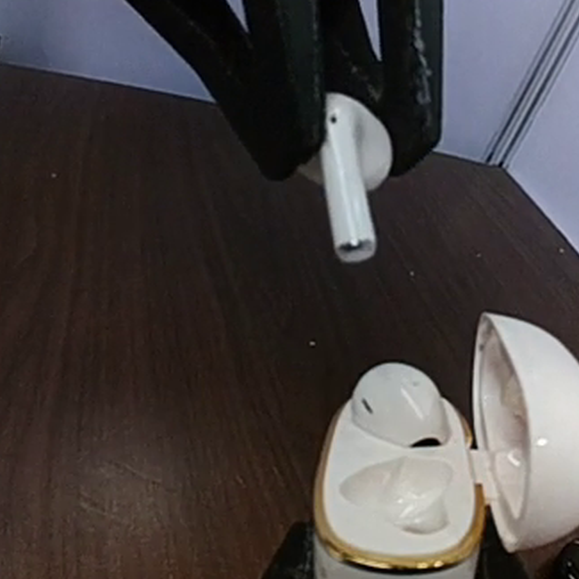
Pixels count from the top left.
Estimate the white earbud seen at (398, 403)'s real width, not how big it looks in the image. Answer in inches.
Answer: Probably around 0.6 inches.
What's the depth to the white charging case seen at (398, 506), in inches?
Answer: The camera is 2.9 inches from the white charging case seen at (398, 506).
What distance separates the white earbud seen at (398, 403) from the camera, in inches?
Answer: Its depth is about 3.6 inches.
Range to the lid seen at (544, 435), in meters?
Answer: The camera is 0.076 meters from the lid seen at (544, 435).
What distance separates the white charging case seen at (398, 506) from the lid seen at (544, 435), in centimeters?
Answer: Estimated: 2.2 centimeters.
